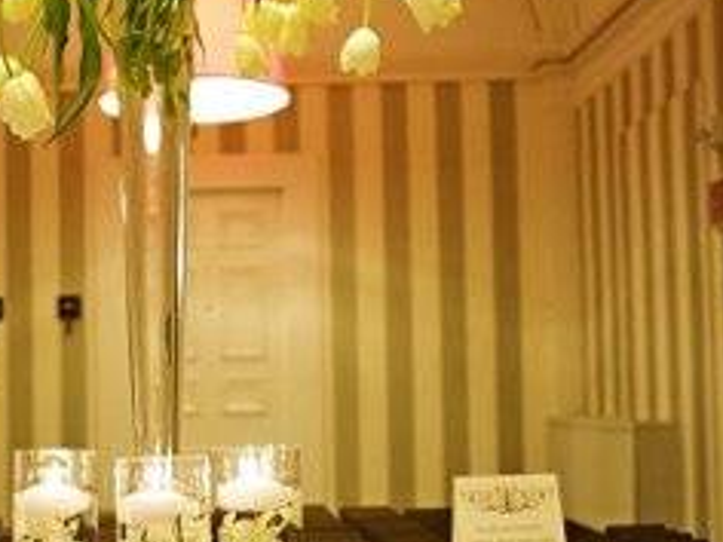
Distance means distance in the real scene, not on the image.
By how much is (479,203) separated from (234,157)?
1.39 m

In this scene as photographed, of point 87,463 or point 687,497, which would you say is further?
point 687,497

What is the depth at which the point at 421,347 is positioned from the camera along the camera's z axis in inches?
280

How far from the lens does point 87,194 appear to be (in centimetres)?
694

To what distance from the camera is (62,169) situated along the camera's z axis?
697 cm

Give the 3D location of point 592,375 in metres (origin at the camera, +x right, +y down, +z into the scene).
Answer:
(1.21, 0.56, 6.90)

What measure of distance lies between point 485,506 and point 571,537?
1.17 ft

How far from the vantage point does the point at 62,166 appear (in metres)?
6.97

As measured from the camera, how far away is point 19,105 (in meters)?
1.50

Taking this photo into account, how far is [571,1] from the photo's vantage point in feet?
23.2

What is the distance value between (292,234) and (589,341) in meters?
1.70

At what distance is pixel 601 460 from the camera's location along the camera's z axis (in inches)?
241

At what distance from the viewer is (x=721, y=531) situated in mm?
5359

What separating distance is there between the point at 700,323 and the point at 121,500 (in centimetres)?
432

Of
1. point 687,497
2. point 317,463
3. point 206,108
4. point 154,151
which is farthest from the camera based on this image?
point 317,463

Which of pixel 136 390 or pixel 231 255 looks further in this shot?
pixel 231 255

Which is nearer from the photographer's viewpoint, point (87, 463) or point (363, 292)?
point (87, 463)

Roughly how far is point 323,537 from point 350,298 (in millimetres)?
5053

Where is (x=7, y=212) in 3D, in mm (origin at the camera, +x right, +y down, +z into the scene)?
(-1982, -331, 6905)

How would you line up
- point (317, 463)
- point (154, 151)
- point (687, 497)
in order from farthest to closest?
point (317, 463)
point (687, 497)
point (154, 151)

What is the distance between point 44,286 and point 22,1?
18.1ft

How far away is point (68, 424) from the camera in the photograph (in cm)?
684

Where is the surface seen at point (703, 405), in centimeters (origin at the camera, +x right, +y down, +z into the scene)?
(141, 57, 550)
